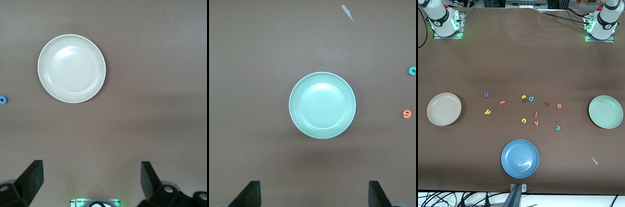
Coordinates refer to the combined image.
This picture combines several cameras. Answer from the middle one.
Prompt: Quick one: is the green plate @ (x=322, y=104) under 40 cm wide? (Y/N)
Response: Y

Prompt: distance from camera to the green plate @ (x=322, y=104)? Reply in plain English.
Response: 55.7 cm or so.

